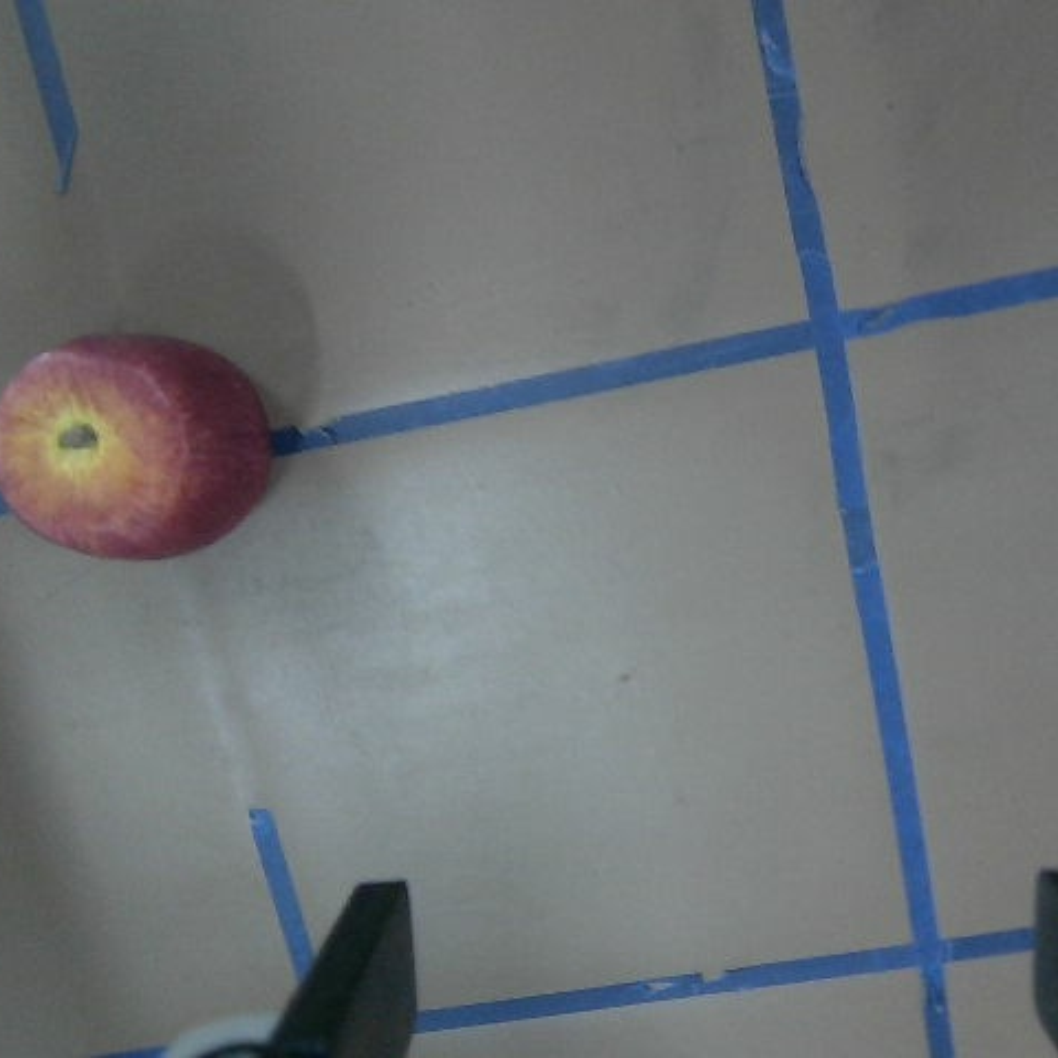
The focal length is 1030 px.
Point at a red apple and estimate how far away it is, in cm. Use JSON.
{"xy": [131, 439], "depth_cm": 31.1}
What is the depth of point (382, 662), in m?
0.38
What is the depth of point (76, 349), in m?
0.31
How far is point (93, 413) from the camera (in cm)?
31.0
